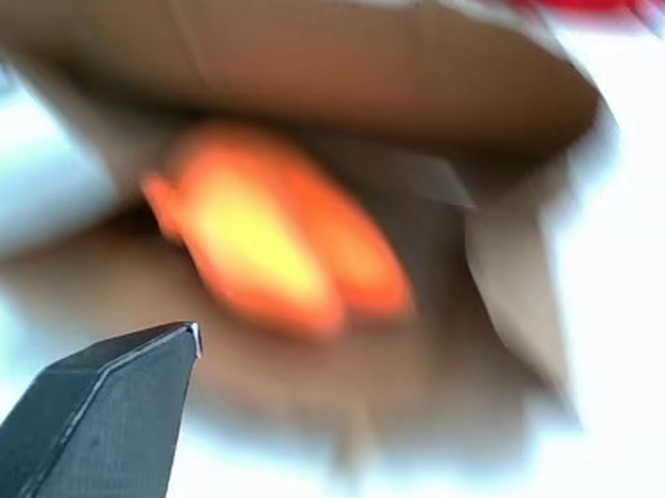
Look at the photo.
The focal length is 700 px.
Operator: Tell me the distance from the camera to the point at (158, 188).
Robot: Approx. 275 mm
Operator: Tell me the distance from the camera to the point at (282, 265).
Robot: Approx. 248 mm
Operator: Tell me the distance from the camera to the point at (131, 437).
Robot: Approx. 79 mm
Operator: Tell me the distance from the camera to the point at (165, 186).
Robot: Approx. 277 mm
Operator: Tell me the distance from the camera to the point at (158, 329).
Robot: Approx. 100 mm
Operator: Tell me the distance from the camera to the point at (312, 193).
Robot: Approx. 291 mm
